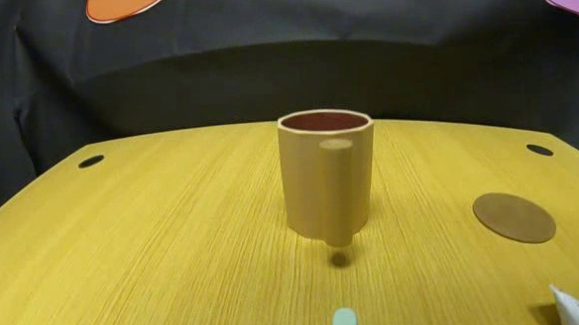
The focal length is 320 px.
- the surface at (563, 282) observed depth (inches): 6
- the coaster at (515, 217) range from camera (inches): 9
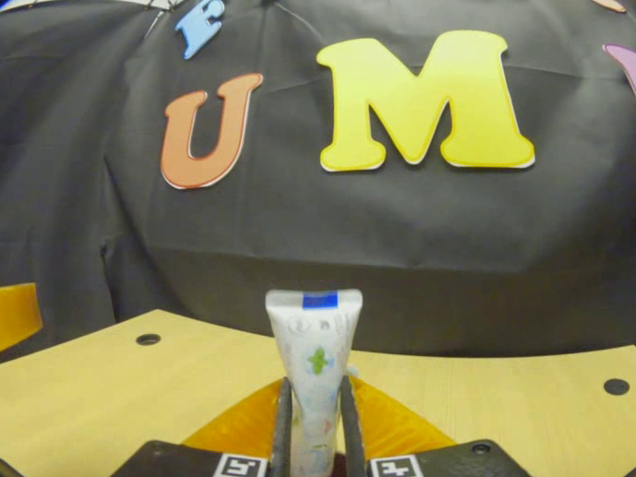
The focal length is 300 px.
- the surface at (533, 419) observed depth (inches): 9
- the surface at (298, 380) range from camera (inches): 4
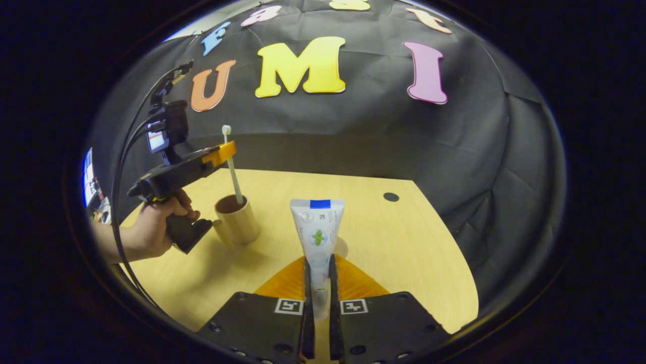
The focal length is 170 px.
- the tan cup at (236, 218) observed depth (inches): 10
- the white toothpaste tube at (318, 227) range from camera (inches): 4
